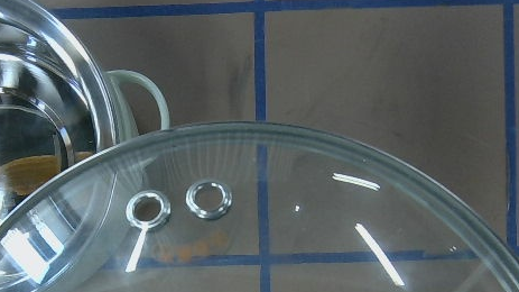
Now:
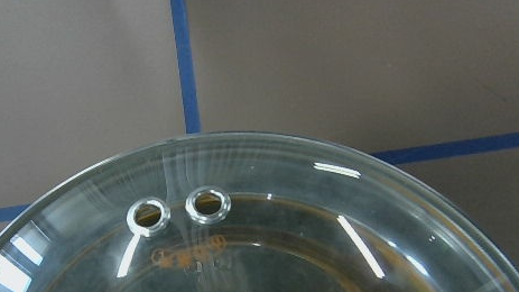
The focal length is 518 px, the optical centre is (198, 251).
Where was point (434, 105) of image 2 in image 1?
out of view
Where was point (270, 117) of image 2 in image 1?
out of view
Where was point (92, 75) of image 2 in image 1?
out of view
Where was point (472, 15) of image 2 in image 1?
out of view
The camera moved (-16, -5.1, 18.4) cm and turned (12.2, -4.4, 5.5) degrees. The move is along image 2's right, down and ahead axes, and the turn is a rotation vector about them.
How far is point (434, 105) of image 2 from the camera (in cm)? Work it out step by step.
In image 1: out of view, so can't triangulate
Depth ≈ 33.9 cm
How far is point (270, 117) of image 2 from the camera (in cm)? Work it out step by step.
In image 1: out of view, so can't triangulate
Depth ≈ 34.8 cm
